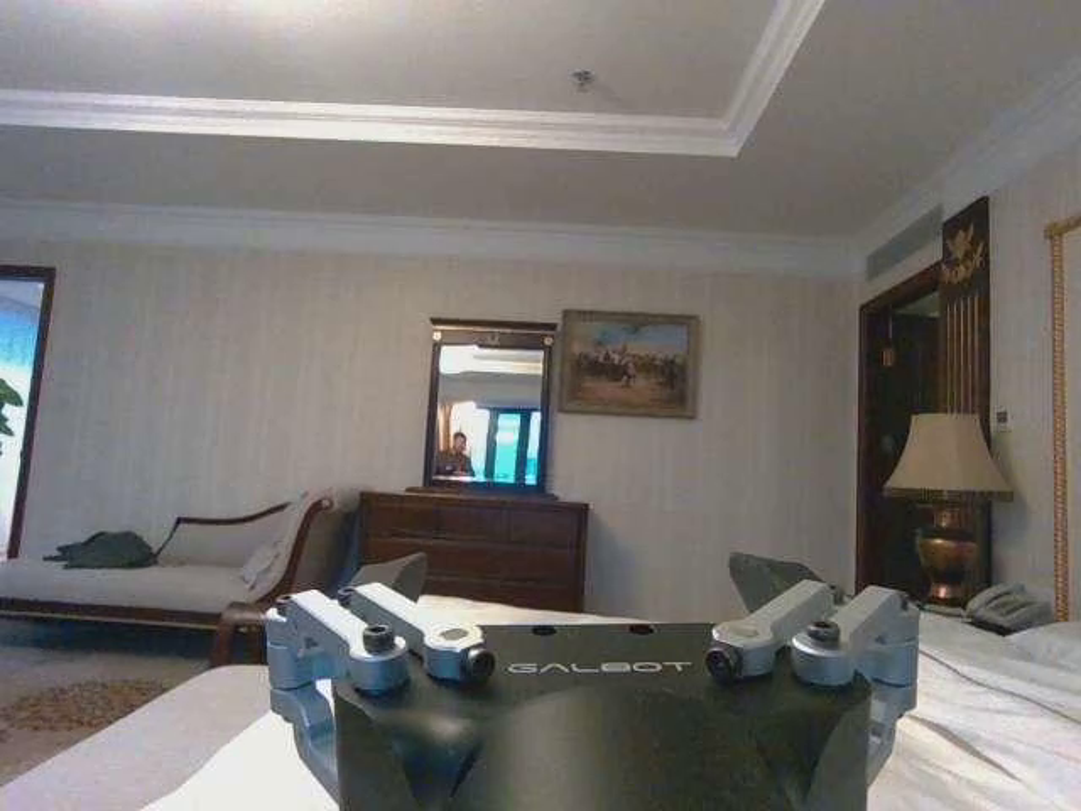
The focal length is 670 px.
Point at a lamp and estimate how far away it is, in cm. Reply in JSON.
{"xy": [948, 472], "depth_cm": 236.7}
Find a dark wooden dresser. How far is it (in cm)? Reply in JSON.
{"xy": [504, 549], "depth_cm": 325.4}
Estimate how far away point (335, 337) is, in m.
3.856
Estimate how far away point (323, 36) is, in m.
2.461
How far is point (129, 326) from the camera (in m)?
3.871
